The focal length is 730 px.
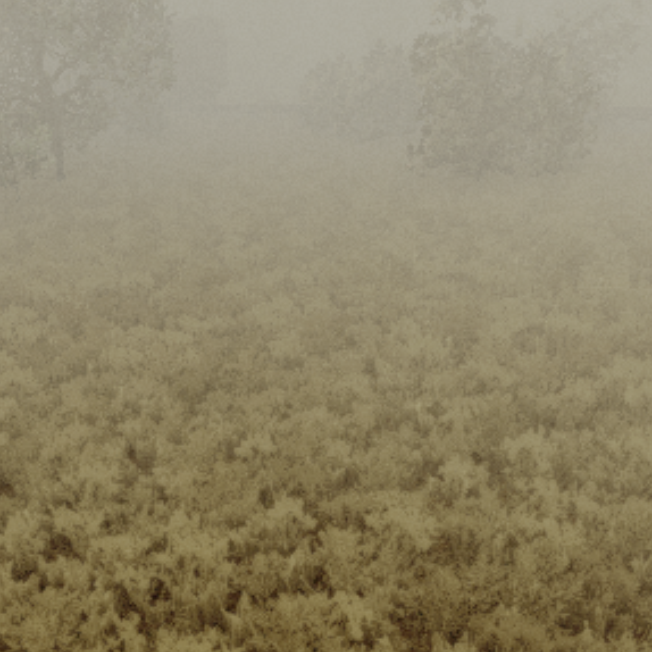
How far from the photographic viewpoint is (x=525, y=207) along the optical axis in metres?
20.0

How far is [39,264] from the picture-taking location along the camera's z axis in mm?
15797

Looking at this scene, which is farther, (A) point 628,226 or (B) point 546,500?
(A) point 628,226

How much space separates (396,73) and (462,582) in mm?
29306

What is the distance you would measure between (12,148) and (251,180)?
7.40 metres

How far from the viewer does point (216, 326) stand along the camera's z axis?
12482 mm

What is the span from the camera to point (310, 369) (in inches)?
429

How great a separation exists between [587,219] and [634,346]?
24.5 ft

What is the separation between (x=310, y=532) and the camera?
23.9 ft

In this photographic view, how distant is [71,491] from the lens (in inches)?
285

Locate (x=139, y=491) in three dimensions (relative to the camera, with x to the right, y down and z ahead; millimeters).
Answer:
(-1991, 1757, 7413)

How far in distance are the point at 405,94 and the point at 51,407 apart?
25.5m

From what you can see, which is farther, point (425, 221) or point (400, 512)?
point (425, 221)

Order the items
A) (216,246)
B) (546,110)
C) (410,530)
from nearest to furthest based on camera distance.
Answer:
(410,530), (216,246), (546,110)

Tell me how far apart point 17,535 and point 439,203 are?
51.1 ft

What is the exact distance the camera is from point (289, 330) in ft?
40.3

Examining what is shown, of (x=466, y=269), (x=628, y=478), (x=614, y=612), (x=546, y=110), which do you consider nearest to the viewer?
(x=614, y=612)

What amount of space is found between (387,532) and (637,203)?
16.1 metres

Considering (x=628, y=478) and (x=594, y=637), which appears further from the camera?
(x=628, y=478)

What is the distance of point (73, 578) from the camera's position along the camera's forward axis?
5.87 metres
